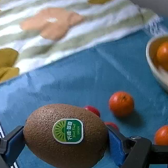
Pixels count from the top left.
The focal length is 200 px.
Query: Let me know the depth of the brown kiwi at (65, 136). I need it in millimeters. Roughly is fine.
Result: It's about 117 mm away.
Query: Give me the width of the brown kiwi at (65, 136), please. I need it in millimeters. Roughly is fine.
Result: The brown kiwi at (65, 136): about 56 mm.
